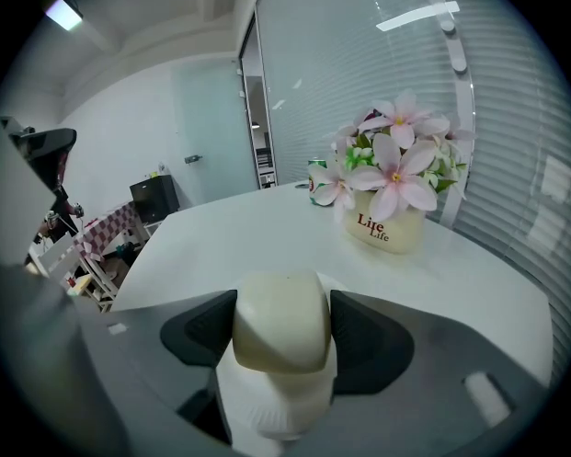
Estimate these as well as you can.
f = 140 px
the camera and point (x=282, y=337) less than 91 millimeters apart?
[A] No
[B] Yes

[B]

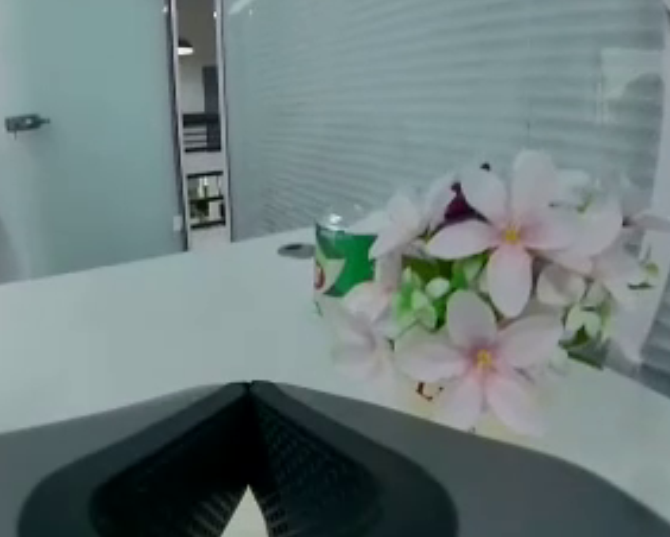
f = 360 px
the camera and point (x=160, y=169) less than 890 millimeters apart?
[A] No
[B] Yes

[A]

